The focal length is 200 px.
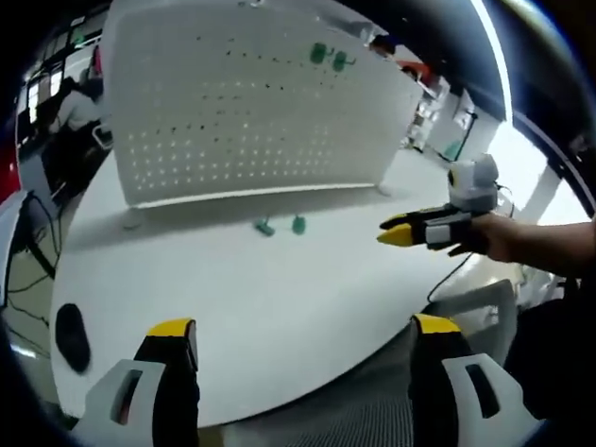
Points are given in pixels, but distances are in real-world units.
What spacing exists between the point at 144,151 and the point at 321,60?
1.151 ft

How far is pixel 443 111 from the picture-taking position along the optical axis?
11.368 feet

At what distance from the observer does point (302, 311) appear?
0.869 ft

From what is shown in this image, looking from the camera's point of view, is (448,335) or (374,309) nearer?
(448,335)

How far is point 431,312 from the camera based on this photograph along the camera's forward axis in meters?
0.30

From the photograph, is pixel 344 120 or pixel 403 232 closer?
pixel 403 232

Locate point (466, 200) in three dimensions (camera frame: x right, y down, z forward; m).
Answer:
(0.212, -0.030, 0.187)

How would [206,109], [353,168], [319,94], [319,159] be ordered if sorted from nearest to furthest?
[206,109] < [319,94] < [319,159] < [353,168]

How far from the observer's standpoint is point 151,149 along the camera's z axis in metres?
0.26

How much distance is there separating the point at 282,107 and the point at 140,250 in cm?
35.2

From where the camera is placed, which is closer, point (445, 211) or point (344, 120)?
point (445, 211)

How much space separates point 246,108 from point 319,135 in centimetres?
17.3

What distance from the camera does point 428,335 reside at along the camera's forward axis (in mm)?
71

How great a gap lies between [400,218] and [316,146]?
0.24m

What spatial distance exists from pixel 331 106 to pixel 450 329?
0.41 meters

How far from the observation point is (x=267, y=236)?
0.35 m

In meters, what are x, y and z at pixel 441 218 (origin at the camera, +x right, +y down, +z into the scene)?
(0.188, -0.007, 0.215)

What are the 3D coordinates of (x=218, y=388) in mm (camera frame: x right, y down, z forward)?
(-92, 188, 158)

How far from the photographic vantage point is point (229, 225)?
35.1cm

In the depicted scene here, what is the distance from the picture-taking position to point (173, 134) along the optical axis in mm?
263

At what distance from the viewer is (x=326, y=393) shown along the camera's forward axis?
0.18 meters

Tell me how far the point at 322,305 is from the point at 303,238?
0.14 meters

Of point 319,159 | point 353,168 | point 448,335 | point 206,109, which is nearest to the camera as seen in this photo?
point 448,335
